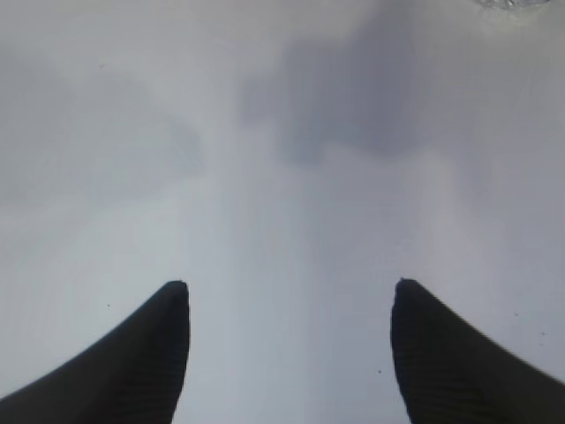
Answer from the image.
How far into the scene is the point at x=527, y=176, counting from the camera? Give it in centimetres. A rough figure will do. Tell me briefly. Depth: 25 cm.
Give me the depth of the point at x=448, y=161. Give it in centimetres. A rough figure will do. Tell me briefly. That's 24 cm.
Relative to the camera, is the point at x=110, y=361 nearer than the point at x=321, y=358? Yes
